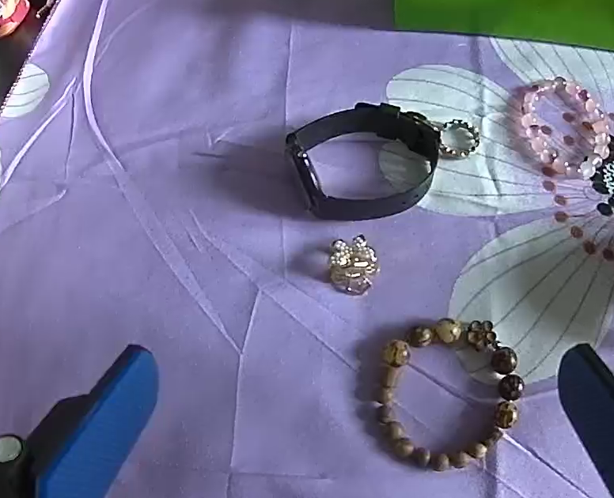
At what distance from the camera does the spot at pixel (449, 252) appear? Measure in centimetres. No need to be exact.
22 centimetres.
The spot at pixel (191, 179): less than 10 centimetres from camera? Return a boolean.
False
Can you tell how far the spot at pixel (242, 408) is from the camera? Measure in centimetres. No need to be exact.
21 centimetres.
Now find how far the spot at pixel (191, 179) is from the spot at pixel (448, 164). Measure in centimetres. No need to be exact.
13 centimetres.
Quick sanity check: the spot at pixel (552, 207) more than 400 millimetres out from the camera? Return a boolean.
False
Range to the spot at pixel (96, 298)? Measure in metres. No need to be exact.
0.24 metres.
